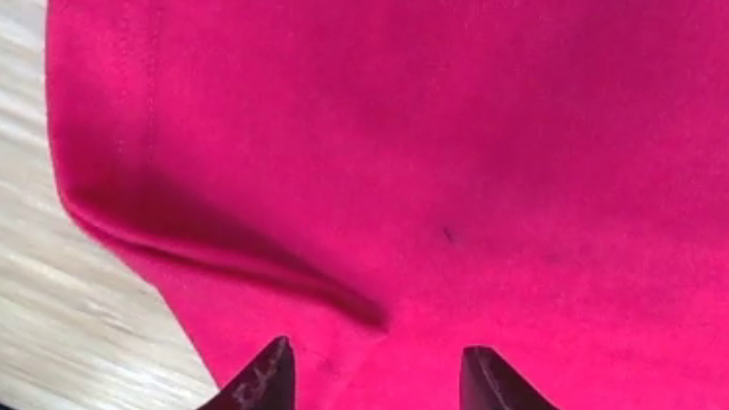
Operator: gap between jaw tips and the red cloth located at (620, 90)? No need to be exact.
Robot: 7 centimetres
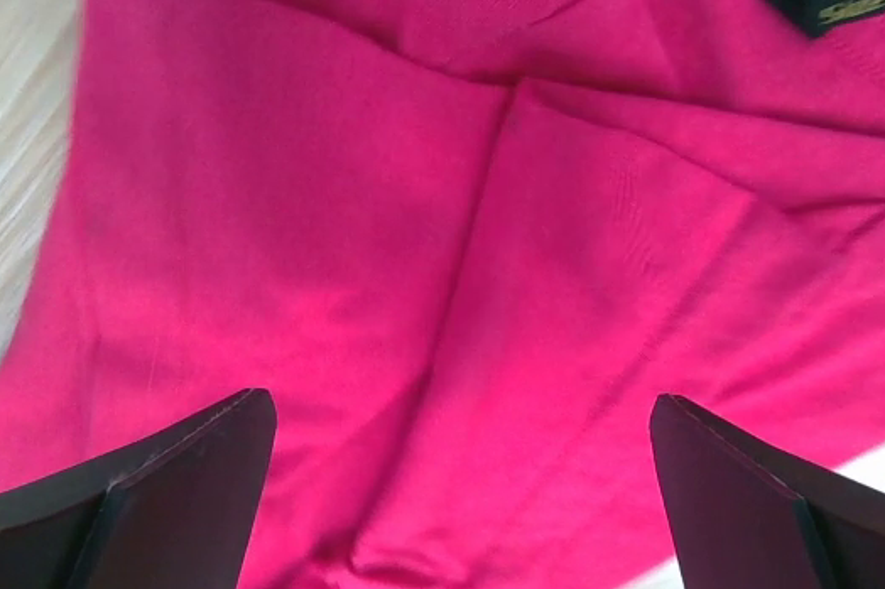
Operator: gap between jaw tips and the red cloth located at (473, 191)? No need to be exact.
Robot: 5 centimetres
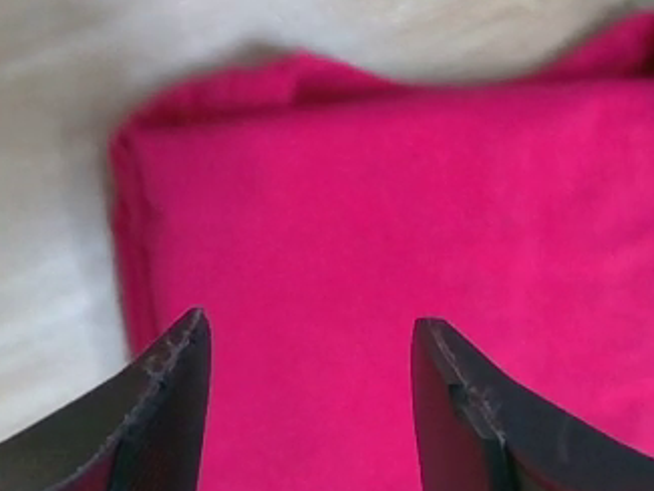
Operator: gap between jaw tips and the red cloth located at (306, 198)? No need to be exact.
Robot: 7 centimetres
